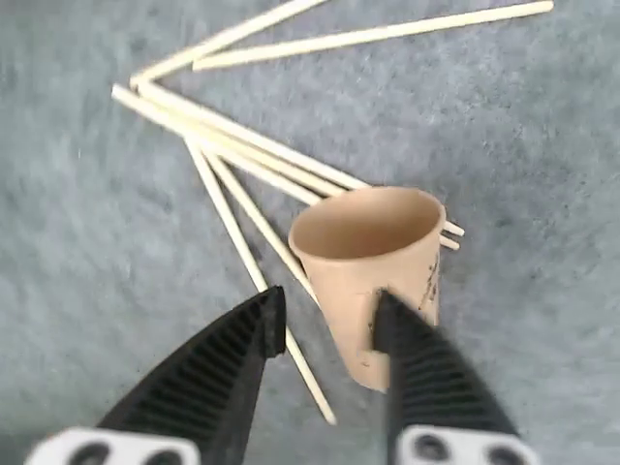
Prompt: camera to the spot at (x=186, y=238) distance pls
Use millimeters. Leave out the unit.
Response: 250

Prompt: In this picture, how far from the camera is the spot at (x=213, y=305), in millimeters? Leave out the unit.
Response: 259

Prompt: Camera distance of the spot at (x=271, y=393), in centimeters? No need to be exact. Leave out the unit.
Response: 28

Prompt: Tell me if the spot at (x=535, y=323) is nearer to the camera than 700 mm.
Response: Yes.

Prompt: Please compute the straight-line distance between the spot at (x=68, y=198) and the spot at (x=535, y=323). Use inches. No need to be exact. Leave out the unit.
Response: 12

